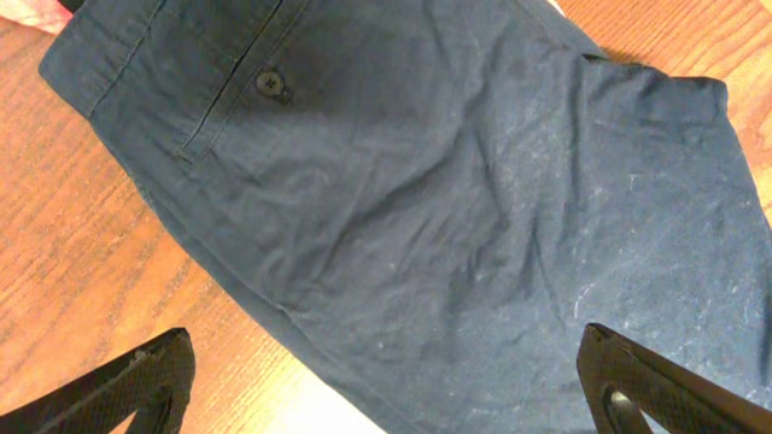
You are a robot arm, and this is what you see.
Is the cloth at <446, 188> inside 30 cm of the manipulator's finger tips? Yes
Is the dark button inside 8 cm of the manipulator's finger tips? No
